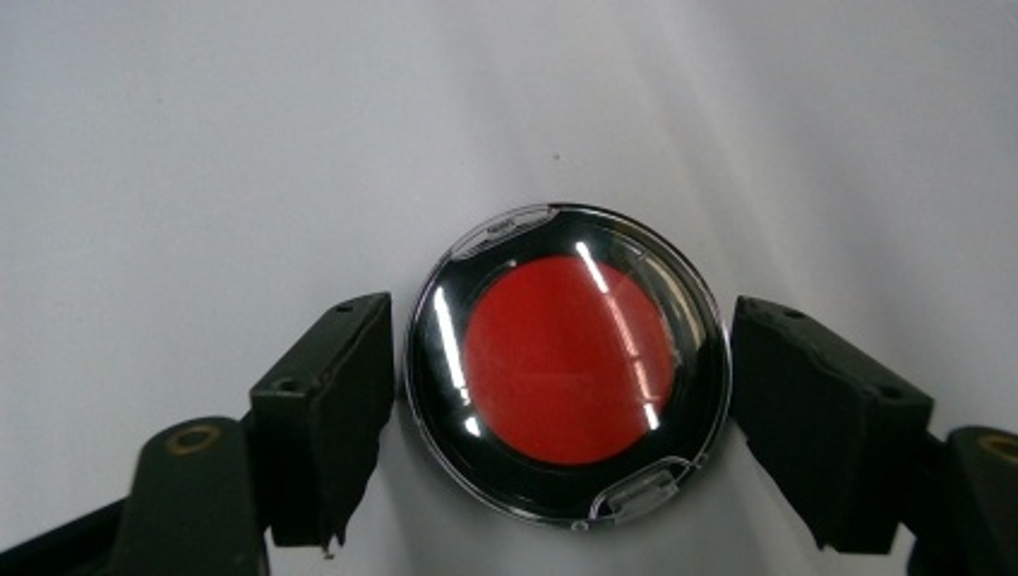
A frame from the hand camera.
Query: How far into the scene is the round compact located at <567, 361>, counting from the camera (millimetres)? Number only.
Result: 99
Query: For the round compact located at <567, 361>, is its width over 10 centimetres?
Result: no
